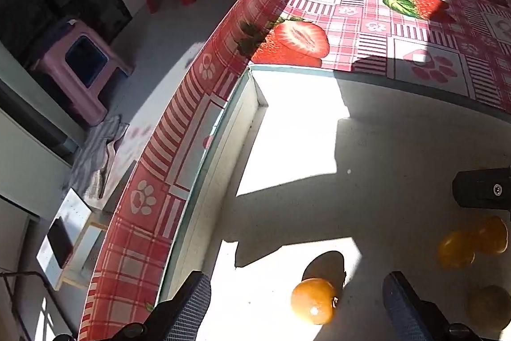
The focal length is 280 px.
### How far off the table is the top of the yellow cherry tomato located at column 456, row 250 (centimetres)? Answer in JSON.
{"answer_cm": 2.1}

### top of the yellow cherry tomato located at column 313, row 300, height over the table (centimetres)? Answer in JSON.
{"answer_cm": 2.4}

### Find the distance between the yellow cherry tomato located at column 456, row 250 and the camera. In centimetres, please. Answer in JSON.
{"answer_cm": 11.9}

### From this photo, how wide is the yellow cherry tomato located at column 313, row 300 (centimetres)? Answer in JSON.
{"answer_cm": 2.0}

